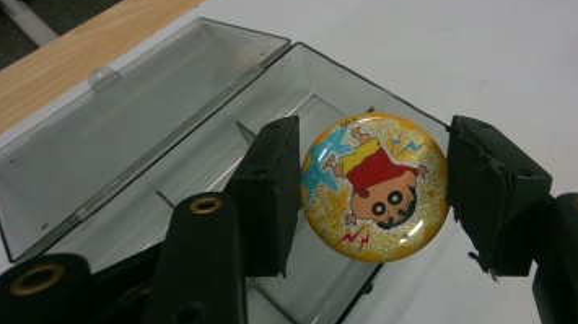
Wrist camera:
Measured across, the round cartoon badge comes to 4 cm.
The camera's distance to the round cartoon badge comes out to 9 cm.
